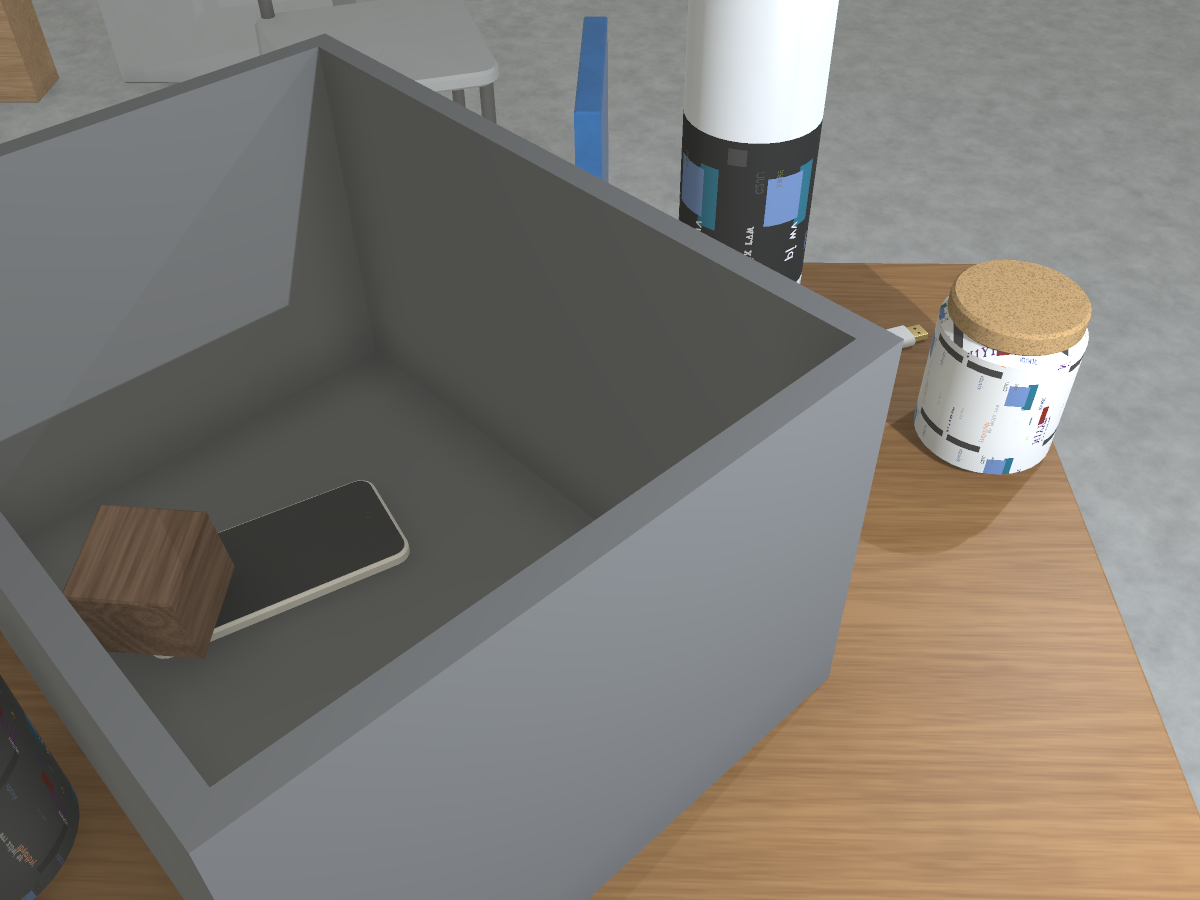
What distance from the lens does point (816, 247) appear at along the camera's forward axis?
248.5 centimetres

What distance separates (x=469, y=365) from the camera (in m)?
0.68

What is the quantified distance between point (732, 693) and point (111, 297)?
0.40m

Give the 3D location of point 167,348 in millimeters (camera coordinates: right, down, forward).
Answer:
(-255, -60, 655)

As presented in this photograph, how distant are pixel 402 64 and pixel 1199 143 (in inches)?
79.58

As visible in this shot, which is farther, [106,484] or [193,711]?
[106,484]

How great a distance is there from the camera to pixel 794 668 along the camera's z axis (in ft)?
1.73

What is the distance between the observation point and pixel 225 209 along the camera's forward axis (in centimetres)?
63.5

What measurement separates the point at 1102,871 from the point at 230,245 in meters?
0.56

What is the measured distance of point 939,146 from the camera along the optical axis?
9.241 feet

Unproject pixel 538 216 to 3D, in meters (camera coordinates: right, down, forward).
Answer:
(-0.030, -0.115, 0.544)

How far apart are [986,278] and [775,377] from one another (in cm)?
24.3

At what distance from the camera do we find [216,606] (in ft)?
1.92

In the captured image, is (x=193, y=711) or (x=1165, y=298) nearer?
(x=193, y=711)

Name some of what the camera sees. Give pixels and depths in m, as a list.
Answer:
- jar [1001,366]: 0.620 m

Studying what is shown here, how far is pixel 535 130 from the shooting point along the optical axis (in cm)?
290.1

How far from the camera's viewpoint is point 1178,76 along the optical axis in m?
3.09

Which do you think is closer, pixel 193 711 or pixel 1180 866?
pixel 1180 866
